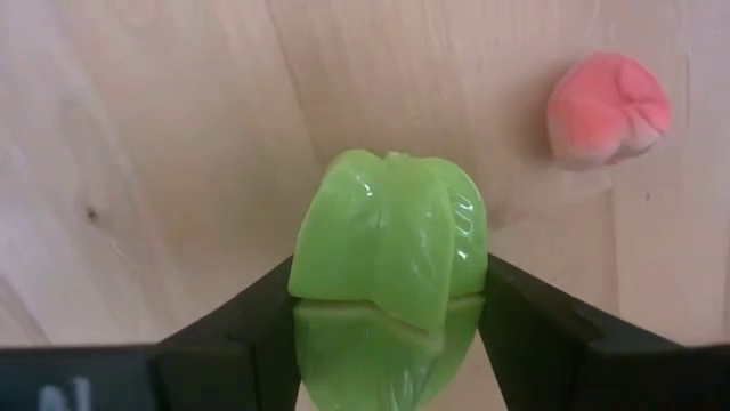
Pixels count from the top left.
> Estimate how far from the lens the point at (219, 208) is. Give it in m. Digits only.
0.109
> Distance from camera to the point at (372, 380) minus distance to the point at (551, 316): what is it in m? Digits only.
0.020
> distance the point at (372, 380) and the point at (533, 67)
Give it in m. Digits only.
0.099
> Depth to the point at (533, 67), please. Give it in m. Digits only.
0.111
> What's the range from the camera to the point at (439, 107) in m? Digits only.
0.110
> How far is the point at (249, 29) from where the picture was taken in m? Digits only.
0.096
> How far apart are the point at (594, 112) and the point at (551, 316) in real space, point to point in m? Digits only.
0.060
